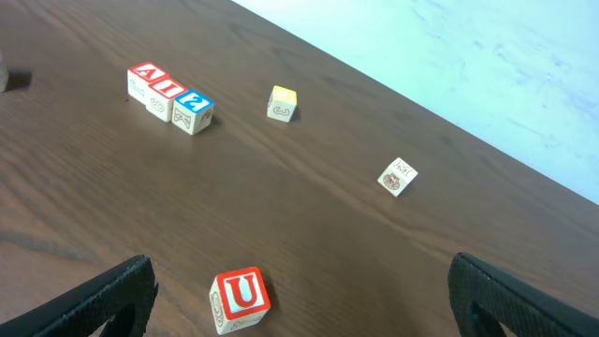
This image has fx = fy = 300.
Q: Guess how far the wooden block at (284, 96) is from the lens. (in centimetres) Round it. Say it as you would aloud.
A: thirty-eight centimetres
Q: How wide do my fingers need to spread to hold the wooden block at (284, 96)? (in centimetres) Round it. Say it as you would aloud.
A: three centimetres
